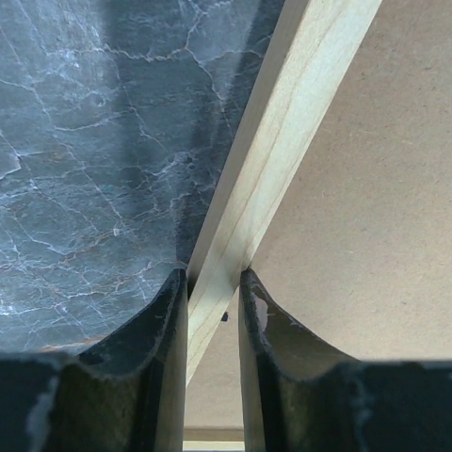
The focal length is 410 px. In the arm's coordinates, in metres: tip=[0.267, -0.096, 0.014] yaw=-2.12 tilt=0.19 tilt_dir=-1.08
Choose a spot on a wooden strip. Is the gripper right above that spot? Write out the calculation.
Wooden strip: at (322, 25)
Where the gripper would land: (212, 267)
Gap right in the picture ~ 0.024 m
Gap up in the picture ~ 0.087 m
Picture right, in the arm's axes = (cos(yaw), sin(yaw)) = (cos(-2.12), sin(-2.12)) = (-0.522, -0.853)
Picture up, in the arm's axes = (-sin(yaw), cos(yaw)) = (0.853, -0.522)
Move = gap right * picture right + gap up * picture up = 0.024 * (-0.522, -0.853) + 0.087 * (0.853, -0.522) = (0.062, -0.066) m
Target = tip + move = (0.267, -0.096) + (0.062, -0.066) = (0.329, -0.162) m
Distance to move = sqrt(0.062**2 + (-0.066)**2) = 0.091 m
Lined up (within 0.02 m)? 0.091 >= 0.02, so no
